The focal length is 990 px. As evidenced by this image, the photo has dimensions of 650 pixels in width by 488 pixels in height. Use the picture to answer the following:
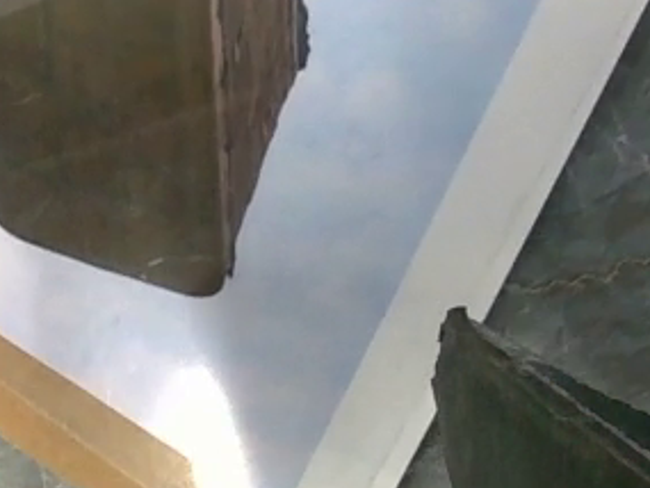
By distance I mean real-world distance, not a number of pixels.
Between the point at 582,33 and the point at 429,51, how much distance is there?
0.085 ft

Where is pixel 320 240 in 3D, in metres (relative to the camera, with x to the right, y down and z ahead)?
(-0.002, -0.001, 0.190)

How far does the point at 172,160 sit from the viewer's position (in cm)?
19.9

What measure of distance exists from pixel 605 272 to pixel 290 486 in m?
0.07

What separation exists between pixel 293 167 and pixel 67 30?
6.0 cm

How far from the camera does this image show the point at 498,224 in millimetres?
181

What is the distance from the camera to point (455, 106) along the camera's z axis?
0.603ft

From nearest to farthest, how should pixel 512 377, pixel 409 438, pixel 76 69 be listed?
pixel 512 377 < pixel 409 438 < pixel 76 69

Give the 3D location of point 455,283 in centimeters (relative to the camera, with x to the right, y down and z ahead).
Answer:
(2.2, 0.7, 18.3)

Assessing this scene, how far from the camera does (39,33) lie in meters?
0.21

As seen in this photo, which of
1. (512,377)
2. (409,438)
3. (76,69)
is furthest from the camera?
(76,69)

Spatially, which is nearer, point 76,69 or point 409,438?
point 409,438

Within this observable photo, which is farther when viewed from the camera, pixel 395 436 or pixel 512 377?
pixel 395 436

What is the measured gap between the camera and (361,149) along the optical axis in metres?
0.19

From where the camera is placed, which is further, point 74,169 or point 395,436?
point 74,169

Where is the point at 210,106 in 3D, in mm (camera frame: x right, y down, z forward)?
(-23, -28, 197)

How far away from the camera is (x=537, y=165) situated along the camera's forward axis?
180 millimetres

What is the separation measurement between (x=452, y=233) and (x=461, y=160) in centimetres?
1.3

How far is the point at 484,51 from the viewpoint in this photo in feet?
0.60

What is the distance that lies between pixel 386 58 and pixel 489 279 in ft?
0.15

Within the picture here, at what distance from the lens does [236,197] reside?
0.641ft

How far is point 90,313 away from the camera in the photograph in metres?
0.20

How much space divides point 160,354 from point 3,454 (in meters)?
0.05
